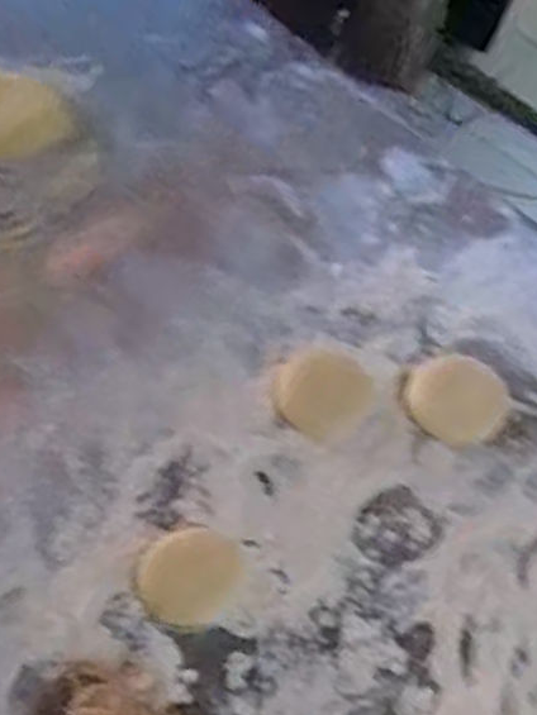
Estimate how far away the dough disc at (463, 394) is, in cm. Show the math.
Endpoints: (402, 400), (512, 401)
True span ≈ 7.5 cm
Span in pixels = √((512 - 402)² + (401 - 400)²) = 110 px
Focal length ≈ 930 px
Depth = focal length × true span / span in pixels = 930 × 7.5 / 110 = 63.4 cm
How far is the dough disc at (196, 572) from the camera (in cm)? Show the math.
Endpoints: (133, 577), (245, 577)
True span ≈ 6.8 cm
Span in pixels = 245 - 133 = 112 px
Depth = focal length × true span / span in pixels = 930 × 6.8 / 112 = 56.5 cm
